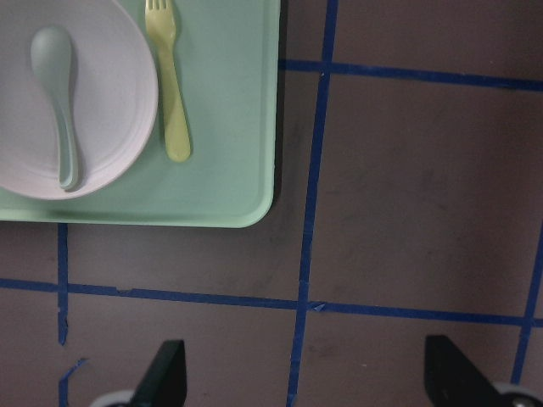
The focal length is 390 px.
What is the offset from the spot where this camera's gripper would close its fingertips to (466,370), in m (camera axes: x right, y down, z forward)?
(0.046, -0.008, -0.042)

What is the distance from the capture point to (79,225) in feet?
1.27

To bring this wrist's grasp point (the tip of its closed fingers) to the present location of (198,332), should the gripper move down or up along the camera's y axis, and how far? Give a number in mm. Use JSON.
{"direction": "down", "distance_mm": 74}

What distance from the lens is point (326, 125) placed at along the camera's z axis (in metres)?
0.37

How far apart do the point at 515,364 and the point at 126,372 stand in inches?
16.14

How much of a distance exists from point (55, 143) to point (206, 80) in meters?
0.15

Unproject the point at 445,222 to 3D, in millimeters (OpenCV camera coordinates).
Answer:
(170, 17, 387)

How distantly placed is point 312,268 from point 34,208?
0.910ft

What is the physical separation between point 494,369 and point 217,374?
0.960 ft

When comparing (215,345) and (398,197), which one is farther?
(215,345)

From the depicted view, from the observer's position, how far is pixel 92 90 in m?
0.36

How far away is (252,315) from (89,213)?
189 mm

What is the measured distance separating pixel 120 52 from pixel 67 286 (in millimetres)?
233

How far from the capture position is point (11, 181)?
36.1cm

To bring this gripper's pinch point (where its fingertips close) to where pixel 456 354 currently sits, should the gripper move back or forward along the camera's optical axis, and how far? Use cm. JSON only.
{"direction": "back", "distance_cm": 3.2}

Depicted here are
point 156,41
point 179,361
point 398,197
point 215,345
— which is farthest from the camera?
point 215,345

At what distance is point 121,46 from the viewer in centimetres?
35.0

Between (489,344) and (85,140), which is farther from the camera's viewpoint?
(489,344)

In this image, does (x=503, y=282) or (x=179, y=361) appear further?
(x=503, y=282)

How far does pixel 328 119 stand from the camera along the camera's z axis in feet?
1.21

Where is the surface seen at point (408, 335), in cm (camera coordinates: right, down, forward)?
(14.1, 13.5, 40.8)

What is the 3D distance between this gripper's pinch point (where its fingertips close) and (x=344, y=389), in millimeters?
300

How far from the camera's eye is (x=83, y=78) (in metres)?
0.35

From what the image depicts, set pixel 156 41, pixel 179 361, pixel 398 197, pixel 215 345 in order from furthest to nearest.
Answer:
pixel 215 345 → pixel 398 197 → pixel 156 41 → pixel 179 361

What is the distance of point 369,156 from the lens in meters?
0.38

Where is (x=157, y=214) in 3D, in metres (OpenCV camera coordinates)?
(-0.111, 0.009, 0.381)

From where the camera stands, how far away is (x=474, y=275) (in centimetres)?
39.7
